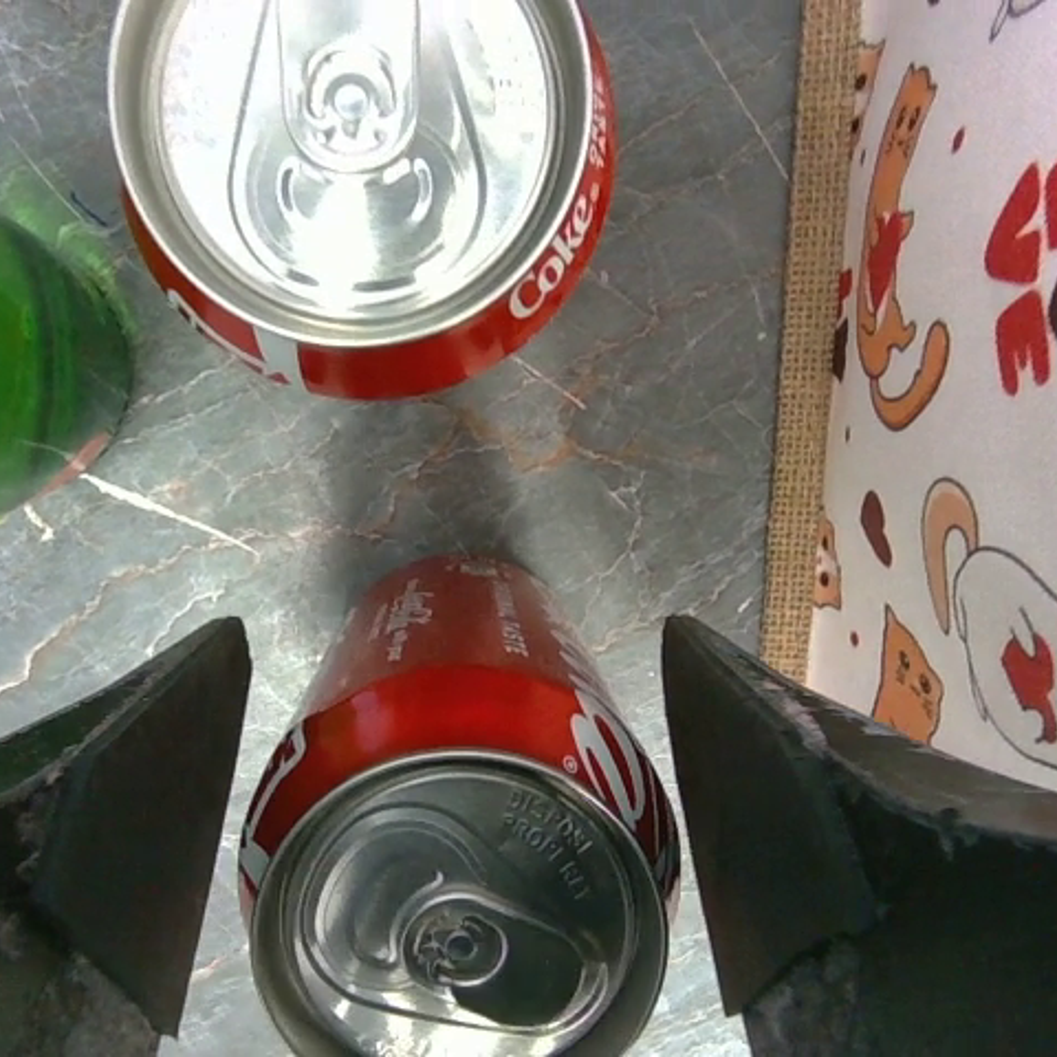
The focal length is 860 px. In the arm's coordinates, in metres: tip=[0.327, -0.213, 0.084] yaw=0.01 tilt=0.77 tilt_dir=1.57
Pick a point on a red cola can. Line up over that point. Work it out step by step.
Red cola can: at (463, 848)
Going straight down, the gripper lands at: (451, 637)
Offset right in the image ~ 0.002 m
Offset up in the image ~ -0.017 m
Image right, in the arm's axes = (cos(yaw), sin(yaw)) = (cos(0.01), sin(0.01)) = (1.000, 0.010)
Image up, in the arm's axes = (-sin(yaw), cos(yaw)) = (-0.010, 1.000)
Move = offset right * image right + offset up * image up = 0.002 * (1.000, 0.010) + (-0.017) * (-0.010, 1.000) = (0.002, -0.017) m
Goal = tip + move = (0.327, -0.213) + (0.002, -0.017) = (0.329, -0.230) m
Distance to move = sqrt(0.002**2 + (-0.017)**2) = 0.017 m
Lined up to begin with (within 0.02 m)? 0.017 < 0.02, so yes
